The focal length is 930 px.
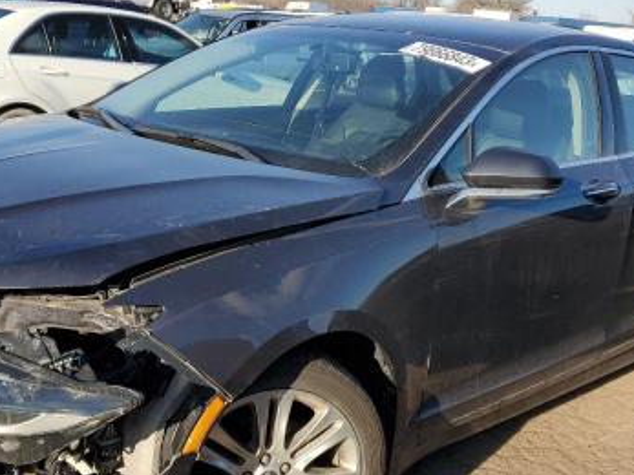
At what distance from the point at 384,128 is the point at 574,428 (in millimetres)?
1860

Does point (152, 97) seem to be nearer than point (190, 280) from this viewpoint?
No

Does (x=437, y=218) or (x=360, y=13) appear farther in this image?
(x=360, y=13)

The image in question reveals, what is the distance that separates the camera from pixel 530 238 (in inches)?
134

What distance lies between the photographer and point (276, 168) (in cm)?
307

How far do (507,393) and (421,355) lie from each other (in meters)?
0.65

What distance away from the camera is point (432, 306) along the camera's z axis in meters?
3.04

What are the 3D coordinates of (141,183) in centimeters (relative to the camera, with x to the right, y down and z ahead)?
(-53, -16, 280)

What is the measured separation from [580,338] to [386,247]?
1348 millimetres

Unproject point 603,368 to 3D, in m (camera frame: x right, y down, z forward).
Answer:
(1.28, 0.58, 4.17)

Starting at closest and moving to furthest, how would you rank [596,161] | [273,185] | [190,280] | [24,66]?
[190,280]
[273,185]
[596,161]
[24,66]

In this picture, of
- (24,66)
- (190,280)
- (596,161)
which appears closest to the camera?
(190,280)

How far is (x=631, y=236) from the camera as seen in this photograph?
3.96m

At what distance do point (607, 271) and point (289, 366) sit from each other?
178 cm

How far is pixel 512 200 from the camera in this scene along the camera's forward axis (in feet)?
10.8

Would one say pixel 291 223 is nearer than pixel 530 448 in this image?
Yes

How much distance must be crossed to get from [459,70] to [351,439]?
1.44 m

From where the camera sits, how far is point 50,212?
2.55 m

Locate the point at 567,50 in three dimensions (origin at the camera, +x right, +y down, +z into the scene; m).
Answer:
(1.01, -0.75, 3.88)

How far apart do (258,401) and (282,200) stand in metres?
0.60

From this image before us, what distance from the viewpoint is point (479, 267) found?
3.20 m

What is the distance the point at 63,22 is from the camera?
8.73 metres

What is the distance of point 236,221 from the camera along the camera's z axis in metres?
2.60
